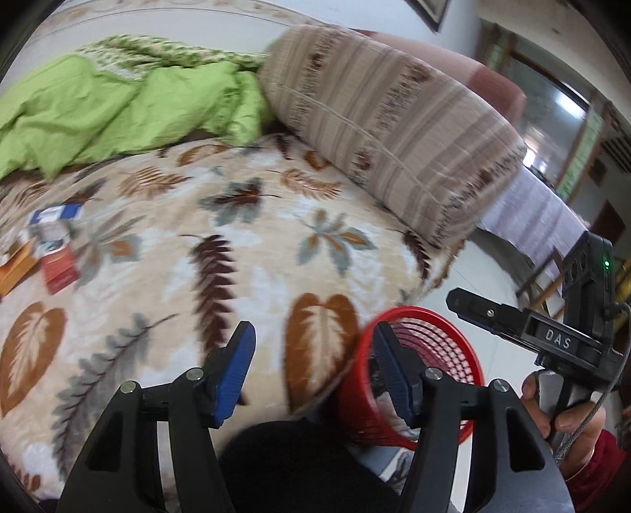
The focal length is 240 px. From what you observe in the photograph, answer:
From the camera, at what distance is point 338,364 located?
0.877 ft

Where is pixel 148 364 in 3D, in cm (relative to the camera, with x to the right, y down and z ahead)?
(-16.0, 9.7, 17.8)

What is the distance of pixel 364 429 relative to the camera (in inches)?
9.01

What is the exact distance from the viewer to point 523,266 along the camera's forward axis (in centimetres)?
172.0

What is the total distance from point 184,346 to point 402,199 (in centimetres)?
47.4

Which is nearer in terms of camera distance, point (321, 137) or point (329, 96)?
point (329, 96)

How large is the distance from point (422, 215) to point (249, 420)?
45.6 centimetres

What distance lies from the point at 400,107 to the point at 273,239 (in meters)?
0.385

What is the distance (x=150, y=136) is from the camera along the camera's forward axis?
1.515ft

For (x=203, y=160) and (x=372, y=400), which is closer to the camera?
(x=372, y=400)

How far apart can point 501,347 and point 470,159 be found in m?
1.077

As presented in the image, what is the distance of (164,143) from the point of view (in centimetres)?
50.5

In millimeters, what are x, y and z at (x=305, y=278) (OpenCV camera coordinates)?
(-12, 20, 319)

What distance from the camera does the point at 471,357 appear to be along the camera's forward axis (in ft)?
0.947

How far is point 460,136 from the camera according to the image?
352mm

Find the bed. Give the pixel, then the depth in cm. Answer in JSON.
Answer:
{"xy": [252, 245], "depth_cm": 33.6}

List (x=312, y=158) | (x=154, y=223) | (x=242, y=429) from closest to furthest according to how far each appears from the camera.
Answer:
1. (x=242, y=429)
2. (x=154, y=223)
3. (x=312, y=158)

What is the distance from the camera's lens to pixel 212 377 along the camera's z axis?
0.245 feet

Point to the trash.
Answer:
(47, 253)
